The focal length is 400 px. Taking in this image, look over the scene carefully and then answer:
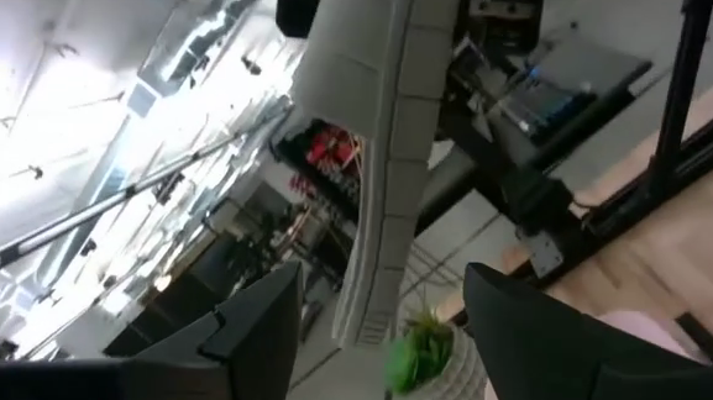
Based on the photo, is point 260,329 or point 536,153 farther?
point 536,153

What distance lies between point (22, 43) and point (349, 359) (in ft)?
10.07

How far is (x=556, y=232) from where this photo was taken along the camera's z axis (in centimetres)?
67.7

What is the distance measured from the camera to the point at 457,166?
103.0 cm

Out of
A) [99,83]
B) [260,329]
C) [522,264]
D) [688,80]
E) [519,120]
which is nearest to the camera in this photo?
[260,329]

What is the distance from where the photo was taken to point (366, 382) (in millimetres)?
2603

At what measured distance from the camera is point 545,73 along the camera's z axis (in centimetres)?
116.9

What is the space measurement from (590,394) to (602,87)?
3.226 ft

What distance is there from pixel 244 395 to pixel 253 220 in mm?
4963

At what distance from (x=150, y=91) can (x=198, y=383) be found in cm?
410.4

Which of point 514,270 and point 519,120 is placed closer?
point 514,270

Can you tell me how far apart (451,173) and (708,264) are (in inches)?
23.66

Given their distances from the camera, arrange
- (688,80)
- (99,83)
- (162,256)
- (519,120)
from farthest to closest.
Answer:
(162,256)
(99,83)
(519,120)
(688,80)

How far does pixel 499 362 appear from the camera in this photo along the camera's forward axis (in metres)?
0.09

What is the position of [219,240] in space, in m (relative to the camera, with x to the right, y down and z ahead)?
(-1.647, 0.482, 4.755)

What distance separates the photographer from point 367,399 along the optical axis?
2.45 metres

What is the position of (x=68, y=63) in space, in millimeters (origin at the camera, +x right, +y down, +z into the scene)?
(-2120, -1005, 2894)

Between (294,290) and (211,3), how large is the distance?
4297 millimetres

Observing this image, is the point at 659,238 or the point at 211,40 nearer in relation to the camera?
the point at 659,238

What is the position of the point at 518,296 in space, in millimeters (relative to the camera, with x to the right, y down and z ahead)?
(33, 20, 82)

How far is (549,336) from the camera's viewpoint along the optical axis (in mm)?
69

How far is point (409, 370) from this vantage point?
556mm

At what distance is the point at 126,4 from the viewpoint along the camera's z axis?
3007mm
